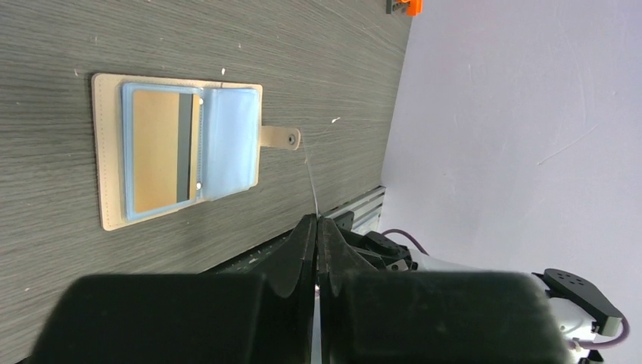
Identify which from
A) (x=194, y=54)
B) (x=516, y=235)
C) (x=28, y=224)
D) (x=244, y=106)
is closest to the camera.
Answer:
(x=28, y=224)

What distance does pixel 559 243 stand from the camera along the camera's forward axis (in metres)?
0.64

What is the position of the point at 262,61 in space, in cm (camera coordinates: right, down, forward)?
(-5.7, -11.8, 32.0)

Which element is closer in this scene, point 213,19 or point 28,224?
point 28,224

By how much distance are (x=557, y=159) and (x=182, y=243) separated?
2.206ft

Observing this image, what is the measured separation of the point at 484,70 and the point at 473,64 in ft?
0.08

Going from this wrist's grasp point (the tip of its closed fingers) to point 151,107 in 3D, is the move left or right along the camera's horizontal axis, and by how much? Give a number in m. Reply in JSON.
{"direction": "left", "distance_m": 0.112}

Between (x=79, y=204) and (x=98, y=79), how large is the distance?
0.08 metres

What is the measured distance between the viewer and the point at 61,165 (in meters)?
0.19

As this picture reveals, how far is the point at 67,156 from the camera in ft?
0.63

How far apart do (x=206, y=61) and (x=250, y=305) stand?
0.862 ft

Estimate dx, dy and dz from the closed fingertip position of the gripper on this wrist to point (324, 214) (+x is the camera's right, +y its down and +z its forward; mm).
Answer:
(9, 34, 390)

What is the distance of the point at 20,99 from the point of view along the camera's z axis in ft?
0.55

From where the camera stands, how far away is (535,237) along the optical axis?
0.66 meters

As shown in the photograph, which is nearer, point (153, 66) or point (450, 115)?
point (153, 66)

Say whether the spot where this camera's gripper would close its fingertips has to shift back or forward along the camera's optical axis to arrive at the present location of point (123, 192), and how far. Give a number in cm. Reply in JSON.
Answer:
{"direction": "forward", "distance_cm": 7.3}

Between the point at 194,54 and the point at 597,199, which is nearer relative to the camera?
the point at 194,54

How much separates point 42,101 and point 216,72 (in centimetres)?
12.7

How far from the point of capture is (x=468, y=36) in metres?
0.66

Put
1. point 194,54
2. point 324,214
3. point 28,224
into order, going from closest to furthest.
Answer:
point 28,224
point 194,54
point 324,214

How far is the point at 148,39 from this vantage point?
21.7 centimetres

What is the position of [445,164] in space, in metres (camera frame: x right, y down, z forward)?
(0.275, -0.041, 0.721)

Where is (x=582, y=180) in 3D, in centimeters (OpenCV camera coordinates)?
(49.2, -0.4, 60.8)

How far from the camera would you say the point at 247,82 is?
1.013 feet

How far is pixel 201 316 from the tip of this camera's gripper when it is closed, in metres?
0.12

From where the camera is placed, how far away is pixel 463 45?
0.67 meters

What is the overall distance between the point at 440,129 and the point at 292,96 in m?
0.45
